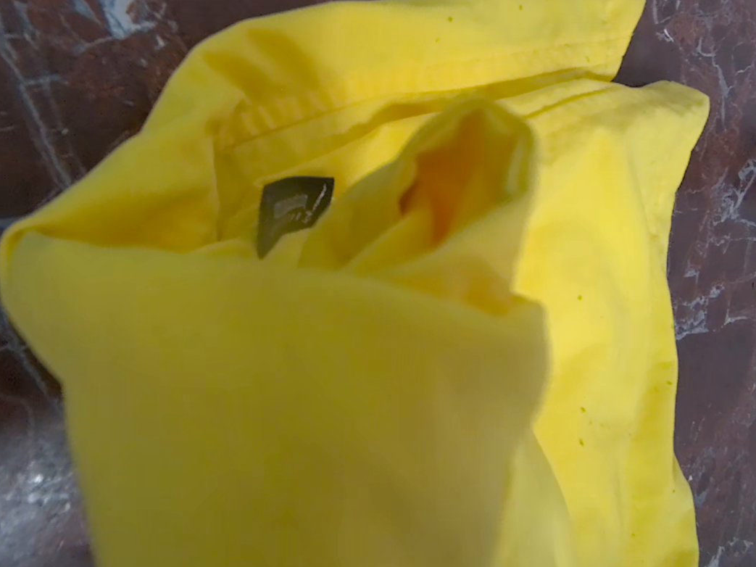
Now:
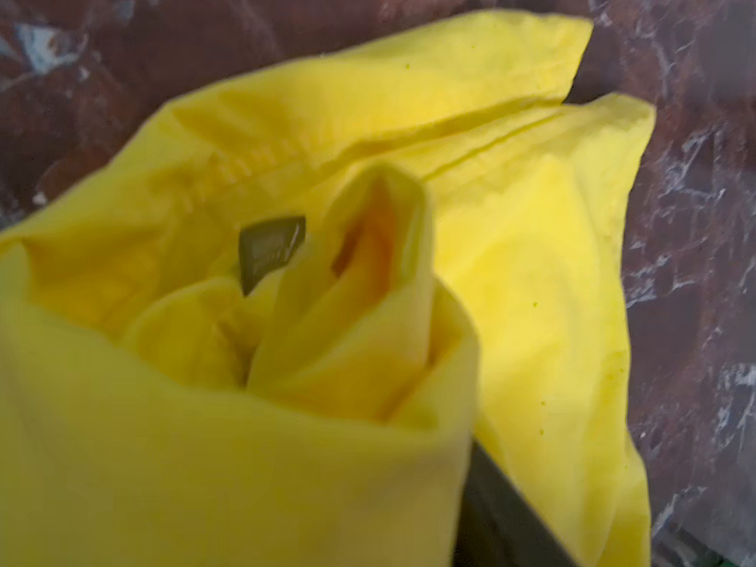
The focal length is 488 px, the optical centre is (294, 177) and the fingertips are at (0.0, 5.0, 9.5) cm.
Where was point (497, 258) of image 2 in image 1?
[541, 242]
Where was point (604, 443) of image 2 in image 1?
[649, 462]
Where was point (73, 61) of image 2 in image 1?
[150, 29]
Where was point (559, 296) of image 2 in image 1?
[605, 292]
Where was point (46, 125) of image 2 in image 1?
[119, 93]
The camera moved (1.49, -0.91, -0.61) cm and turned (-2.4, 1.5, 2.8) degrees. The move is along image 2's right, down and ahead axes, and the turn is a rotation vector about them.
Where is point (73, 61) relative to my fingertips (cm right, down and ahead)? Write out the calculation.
In image 1: (150, 29)
Lens distortion: small
Corrected for the turn = (150, 29) rotated by (2.4, -1.5, -2.8) degrees = (126, 13)
Disparity in x = 126 - 73 = 53 px
Pixels from centre = 126 - 294 = -168 px
Depth = (focal length * move right - pixels from centre * move ahead) / disparity = (488 * 1.49 - (-168) * (-0.61)) / 53 = (727.12 - 102.48) / 53 = 624.64 / 53 = 11.8 cm
Right of the camera: about -5.3 cm
Down from the camera: about -2.6 cm
Offset = (right, down, depth) - fingertips = (-5.3, -2.6, 11.8) - (0.0, 5.0, 9.5) = (-5.3, -7.6, 2.3) cm
Between the fingers? no
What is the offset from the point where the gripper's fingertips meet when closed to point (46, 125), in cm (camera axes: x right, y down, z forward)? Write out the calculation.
In image 1: (119, 93)
Lens distortion: small
Corrected for the turn = (119, 93) rotated by (2.4, -1.5, -2.8) degrees = (99, 80)
Disparity in x = 99 - 46 = 53 px
Pixels from centre = 99 - 294 = -195 px
Depth = (focal length * move right - pixels from centre * move ahead) / disparity = (488 * 1.49 - (-195) * (-0.61)) / 53 = (727.12 - 118.95) / 53 = 608.17 / 53 = 11.5 cm
Right of the camera = (x - centre x) * depth / focal length = (46 - 294) * 11.5 / 488 = -5.8 cm
Down from the camera = (y - centre y) * depth / focal length = (125 - 177) * 11.5 / 488 = -1.2 cm
Offset = (right, down, depth) - fingertips = (-5.8, -1.2, 11.5) - (0.0, 5.0, 9.5) = (-5.8, -6.2, 2.0) cm
Between the fingers? no
